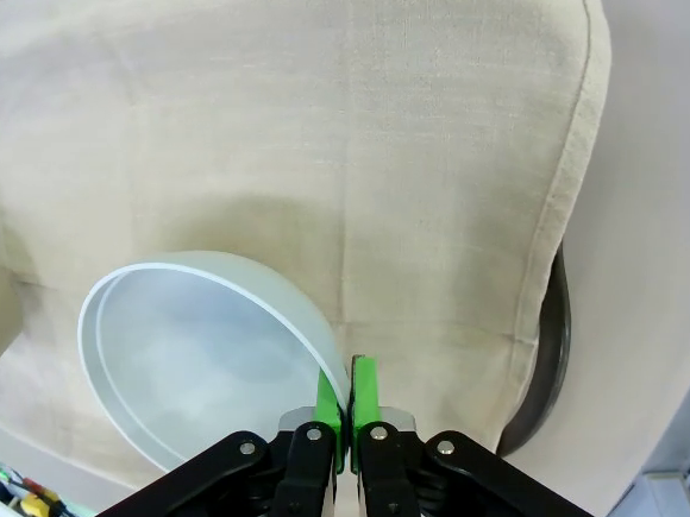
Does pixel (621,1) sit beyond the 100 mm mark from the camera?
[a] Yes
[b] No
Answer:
[a] Yes
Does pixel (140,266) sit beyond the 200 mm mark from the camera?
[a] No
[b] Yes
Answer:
[a] No
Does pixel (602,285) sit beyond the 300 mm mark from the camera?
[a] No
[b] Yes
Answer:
[a] No
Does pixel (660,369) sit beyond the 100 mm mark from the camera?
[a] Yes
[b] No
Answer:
[a] Yes
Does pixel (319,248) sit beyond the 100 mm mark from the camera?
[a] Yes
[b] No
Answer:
[a] Yes
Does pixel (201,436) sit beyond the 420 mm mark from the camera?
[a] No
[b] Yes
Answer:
[a] No
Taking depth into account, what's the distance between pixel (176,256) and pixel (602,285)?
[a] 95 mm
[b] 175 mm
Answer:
[b] 175 mm
